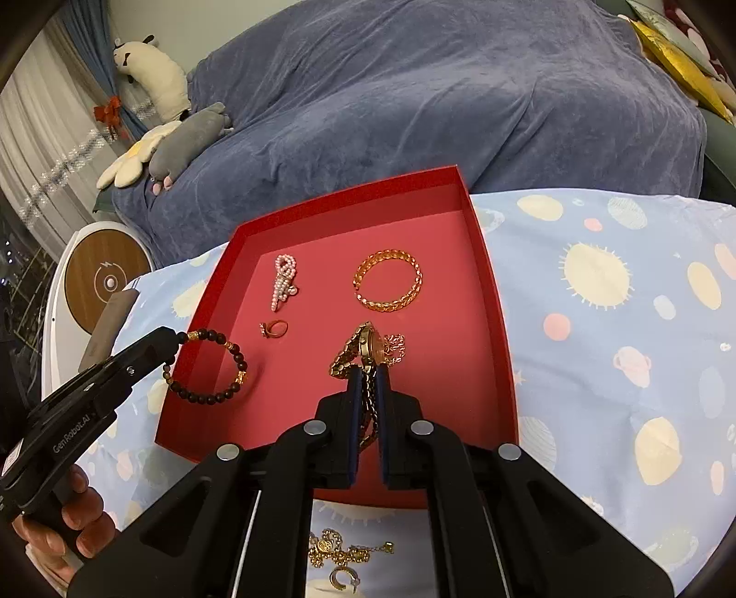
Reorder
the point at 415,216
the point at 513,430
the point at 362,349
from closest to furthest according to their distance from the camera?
1. the point at 513,430
2. the point at 362,349
3. the point at 415,216

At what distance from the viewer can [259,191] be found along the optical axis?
29.59 inches

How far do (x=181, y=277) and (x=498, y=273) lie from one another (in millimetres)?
420

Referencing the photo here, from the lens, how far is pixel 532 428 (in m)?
0.134

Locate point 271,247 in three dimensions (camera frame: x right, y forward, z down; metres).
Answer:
(-0.112, 0.311, -0.059)

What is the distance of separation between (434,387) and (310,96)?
104.9 centimetres

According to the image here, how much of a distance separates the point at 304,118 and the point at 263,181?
221 millimetres

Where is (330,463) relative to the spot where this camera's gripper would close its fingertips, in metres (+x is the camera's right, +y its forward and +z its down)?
(-0.011, -0.062, 0.008)

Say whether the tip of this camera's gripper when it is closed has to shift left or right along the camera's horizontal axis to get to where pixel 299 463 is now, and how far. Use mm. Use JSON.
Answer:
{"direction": "left", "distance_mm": 19}

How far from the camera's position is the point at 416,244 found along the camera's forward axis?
24.4 centimetres

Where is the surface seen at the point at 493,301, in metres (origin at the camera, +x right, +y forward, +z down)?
(0.068, 0.145, 0.001)

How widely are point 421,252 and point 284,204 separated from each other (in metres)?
0.656

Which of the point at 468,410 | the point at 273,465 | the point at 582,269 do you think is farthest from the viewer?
the point at 582,269

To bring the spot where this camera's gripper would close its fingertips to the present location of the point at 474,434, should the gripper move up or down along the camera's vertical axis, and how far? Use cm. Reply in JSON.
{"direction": "down", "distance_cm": 4.2}

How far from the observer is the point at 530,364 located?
156 millimetres

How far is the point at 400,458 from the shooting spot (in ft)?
0.230

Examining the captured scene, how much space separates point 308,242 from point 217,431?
0.694 ft

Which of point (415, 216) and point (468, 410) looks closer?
point (468, 410)

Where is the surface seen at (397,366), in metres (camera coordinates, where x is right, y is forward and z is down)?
(0.019, 0.187, 0.045)

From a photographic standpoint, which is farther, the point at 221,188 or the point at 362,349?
the point at 221,188

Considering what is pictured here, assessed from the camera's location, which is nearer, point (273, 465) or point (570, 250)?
point (273, 465)

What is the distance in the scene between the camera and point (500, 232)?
0.741 ft

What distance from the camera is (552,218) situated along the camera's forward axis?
0.712 feet

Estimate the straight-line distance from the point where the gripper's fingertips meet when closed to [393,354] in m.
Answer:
0.065

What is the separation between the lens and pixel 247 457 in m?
0.066

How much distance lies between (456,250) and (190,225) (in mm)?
1005

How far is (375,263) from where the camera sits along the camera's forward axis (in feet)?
0.810
